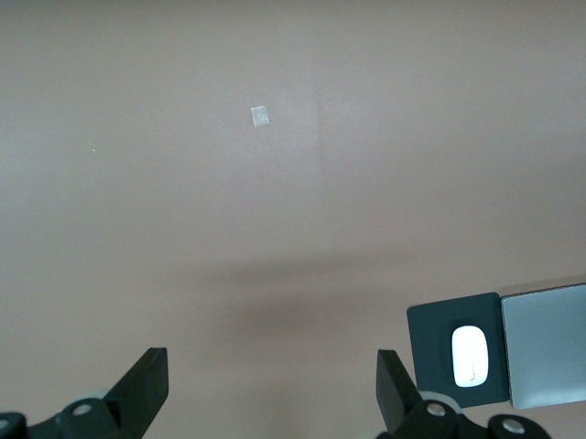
In reality, the mouse @ (468, 355) is 2.4 inches wide.
The picture puts the laptop @ (549, 343) at a depth of 24.1 inches.
